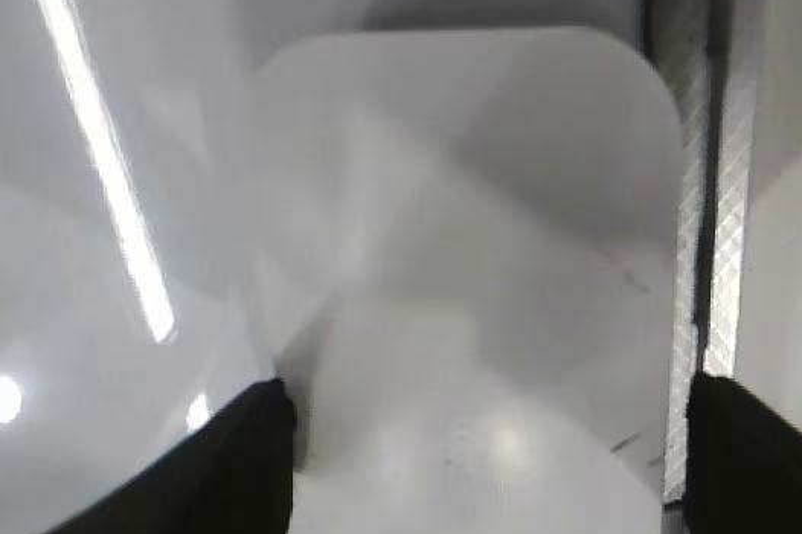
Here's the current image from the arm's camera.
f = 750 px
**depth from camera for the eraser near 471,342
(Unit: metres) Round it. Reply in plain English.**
Depth: 0.11 m.

